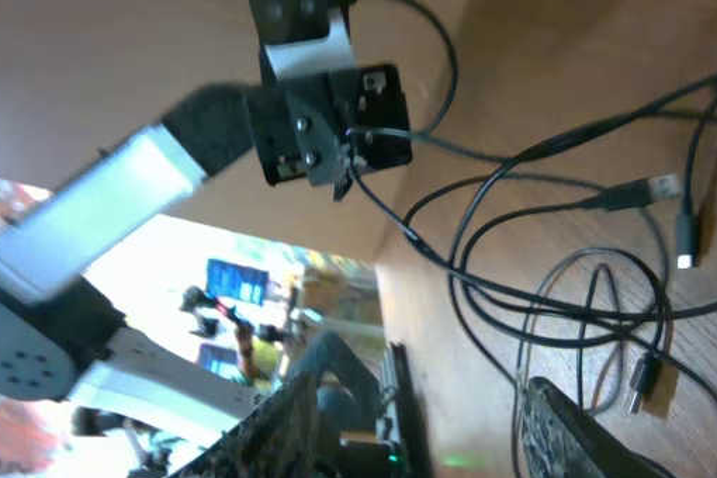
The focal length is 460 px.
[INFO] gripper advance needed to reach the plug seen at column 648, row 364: 0.14 m
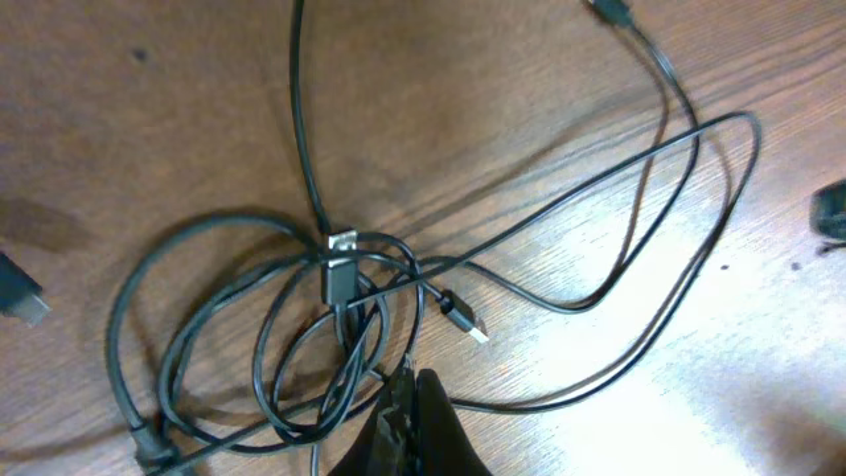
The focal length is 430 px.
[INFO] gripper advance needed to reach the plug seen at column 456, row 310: 0.09 m
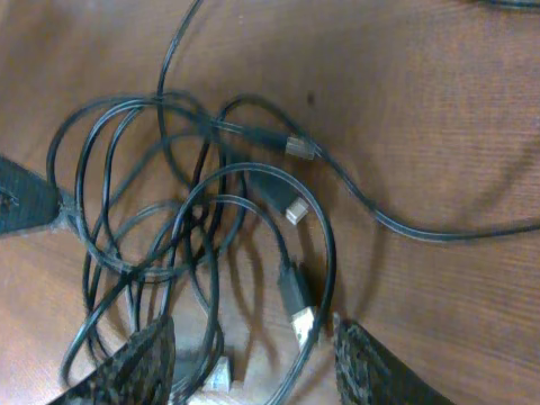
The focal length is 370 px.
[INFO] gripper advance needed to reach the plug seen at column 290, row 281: 0.05 m
